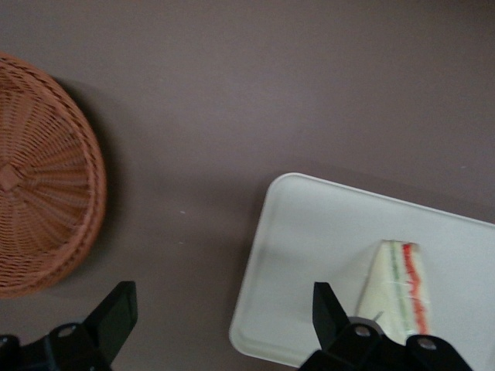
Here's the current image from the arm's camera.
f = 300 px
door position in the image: No door visible.
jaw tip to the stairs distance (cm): Not in view.
